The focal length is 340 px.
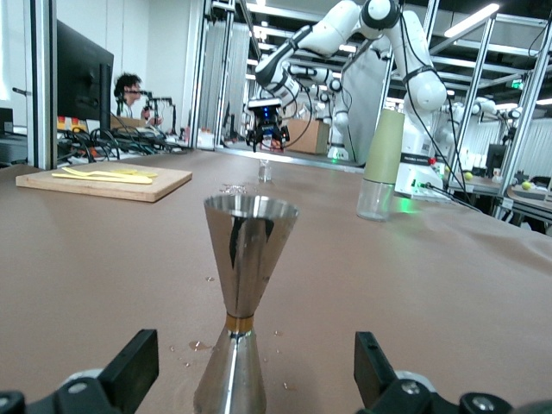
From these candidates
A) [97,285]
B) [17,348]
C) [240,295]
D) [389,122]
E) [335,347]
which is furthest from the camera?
[389,122]

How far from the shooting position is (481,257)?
0.554 metres

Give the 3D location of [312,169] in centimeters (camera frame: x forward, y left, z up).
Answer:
(178.6, -17.9, 22.1)

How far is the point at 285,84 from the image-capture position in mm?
1179

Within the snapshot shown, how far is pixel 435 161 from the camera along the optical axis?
1.201 metres

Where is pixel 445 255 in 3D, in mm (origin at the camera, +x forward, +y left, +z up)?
(531, -266, -72)

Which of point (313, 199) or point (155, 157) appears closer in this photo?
point (313, 199)

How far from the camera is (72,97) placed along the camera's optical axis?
1270 mm

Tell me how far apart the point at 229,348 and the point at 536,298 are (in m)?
0.413

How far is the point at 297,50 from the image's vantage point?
1.147m

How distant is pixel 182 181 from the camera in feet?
2.628

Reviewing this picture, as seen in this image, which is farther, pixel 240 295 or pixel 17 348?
pixel 17 348

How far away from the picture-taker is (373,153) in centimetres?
72.1

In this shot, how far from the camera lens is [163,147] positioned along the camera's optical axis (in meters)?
1.670

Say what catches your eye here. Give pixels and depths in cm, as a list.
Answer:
- jigger [242, 310]: 16.7 cm

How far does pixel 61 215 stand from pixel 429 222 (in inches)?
28.47

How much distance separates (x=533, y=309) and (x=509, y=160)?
1.771 metres

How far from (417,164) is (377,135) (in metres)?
0.527
